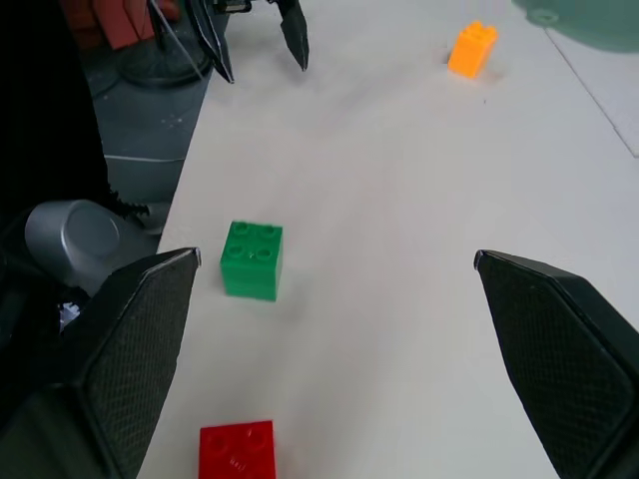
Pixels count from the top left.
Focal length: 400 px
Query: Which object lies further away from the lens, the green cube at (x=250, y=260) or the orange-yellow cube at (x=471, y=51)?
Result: The orange-yellow cube
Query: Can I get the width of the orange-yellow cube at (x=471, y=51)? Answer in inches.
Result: Approximately 1.5 in
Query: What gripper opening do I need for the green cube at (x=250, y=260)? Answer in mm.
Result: Approximately 31 mm
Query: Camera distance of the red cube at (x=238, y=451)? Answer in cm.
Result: Approximately 15.8 cm
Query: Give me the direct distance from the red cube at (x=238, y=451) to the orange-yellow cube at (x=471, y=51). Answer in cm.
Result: Approximately 43.7 cm
